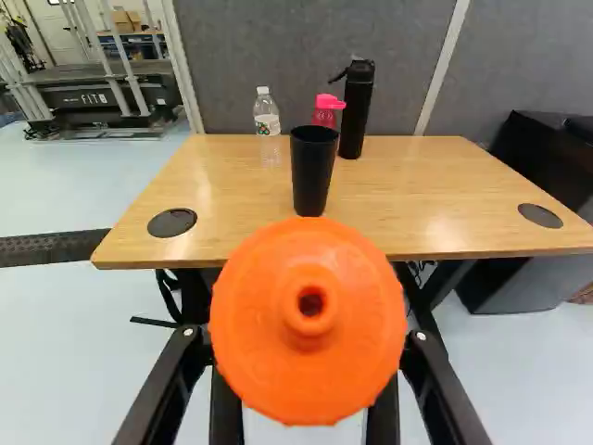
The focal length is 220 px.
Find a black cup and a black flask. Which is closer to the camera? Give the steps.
Black cup: pixel (313, 172), depth ≈ 40.5 cm
Black flask: pixel (358, 107), depth ≈ 60.2 cm
Depths: 40.5 < 60.2
Answer: black cup
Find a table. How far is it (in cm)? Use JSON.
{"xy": [418, 198], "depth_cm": 55.0}
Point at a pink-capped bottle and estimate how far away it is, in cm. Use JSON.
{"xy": [325, 113], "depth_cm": 60.1}
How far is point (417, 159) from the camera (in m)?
0.717
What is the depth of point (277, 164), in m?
0.642
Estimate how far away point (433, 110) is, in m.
0.842
